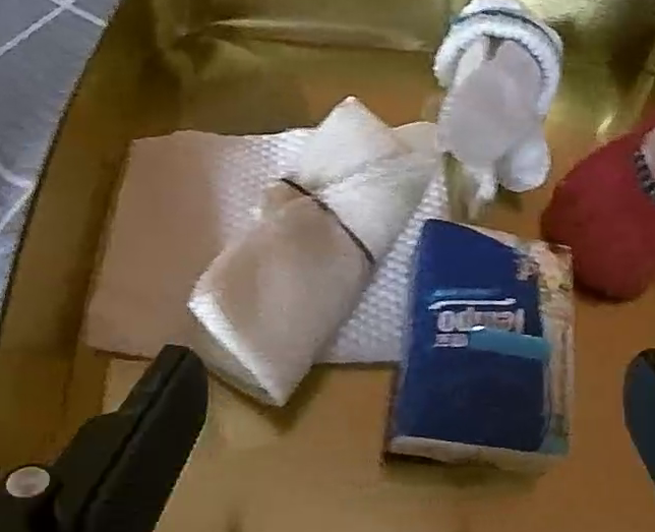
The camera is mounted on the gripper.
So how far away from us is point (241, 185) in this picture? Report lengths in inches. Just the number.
9.5
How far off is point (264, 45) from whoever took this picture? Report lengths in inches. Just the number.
11.8
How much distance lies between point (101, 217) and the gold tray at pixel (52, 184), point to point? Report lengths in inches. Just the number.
1.6
